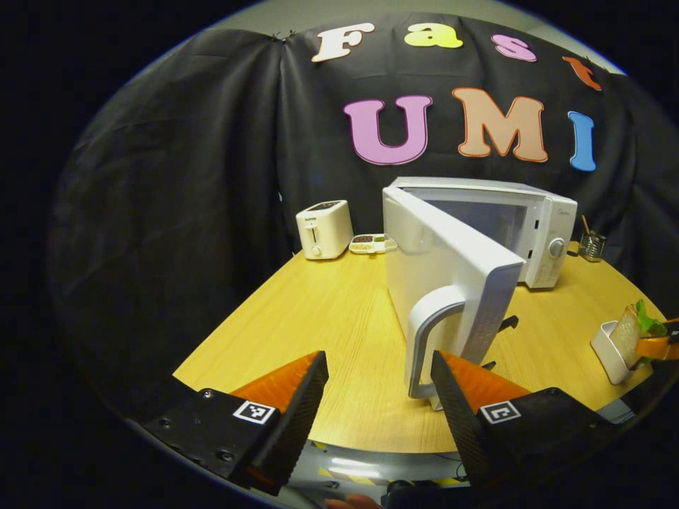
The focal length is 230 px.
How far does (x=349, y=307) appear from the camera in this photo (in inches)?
17.53

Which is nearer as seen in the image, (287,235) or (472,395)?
(472,395)

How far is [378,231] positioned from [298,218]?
348 millimetres

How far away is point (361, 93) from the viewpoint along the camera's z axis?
0.64m

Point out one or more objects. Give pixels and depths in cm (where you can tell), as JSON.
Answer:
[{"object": "microwave door", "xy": [446, 282], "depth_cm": 14.6}, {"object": "door handle", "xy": [430, 339]}, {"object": "toaster", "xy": [323, 228], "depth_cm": 64.3}]

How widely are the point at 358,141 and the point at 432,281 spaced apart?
74.7 centimetres

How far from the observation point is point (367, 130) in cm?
70.2

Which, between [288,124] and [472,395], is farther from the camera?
[288,124]

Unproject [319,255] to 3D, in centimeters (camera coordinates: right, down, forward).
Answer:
(-6.1, 0.4, 68.1)

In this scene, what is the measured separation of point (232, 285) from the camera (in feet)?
2.48

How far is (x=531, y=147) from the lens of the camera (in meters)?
0.49

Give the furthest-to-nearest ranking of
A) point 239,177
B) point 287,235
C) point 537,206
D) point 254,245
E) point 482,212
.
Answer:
point 287,235, point 254,245, point 239,177, point 482,212, point 537,206

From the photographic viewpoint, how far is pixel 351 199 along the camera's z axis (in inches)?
33.19

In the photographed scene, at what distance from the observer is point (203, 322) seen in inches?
25.01

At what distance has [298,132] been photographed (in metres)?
0.78

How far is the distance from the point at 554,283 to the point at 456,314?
46.3 cm

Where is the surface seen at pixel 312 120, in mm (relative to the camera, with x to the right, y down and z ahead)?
(-133, -593, 743)

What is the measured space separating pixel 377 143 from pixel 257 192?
499mm
